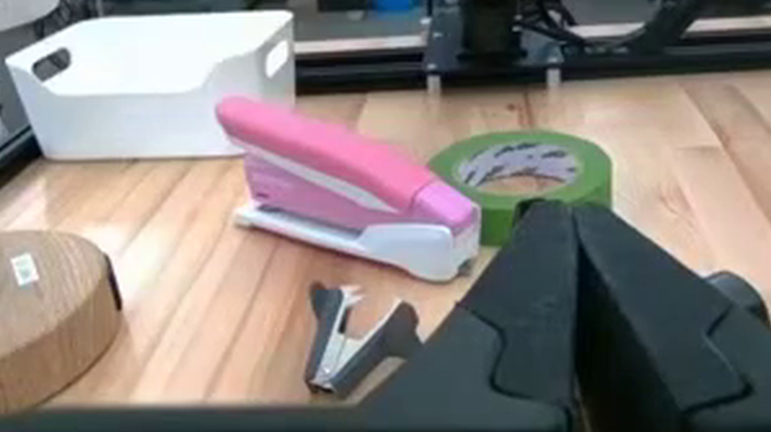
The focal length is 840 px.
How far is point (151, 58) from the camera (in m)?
0.736
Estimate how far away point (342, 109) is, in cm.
72.9
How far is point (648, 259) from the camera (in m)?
0.087
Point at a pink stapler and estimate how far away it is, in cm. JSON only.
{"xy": [350, 197], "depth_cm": 47.3}
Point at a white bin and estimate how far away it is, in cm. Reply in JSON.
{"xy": [125, 97], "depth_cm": 60.7}
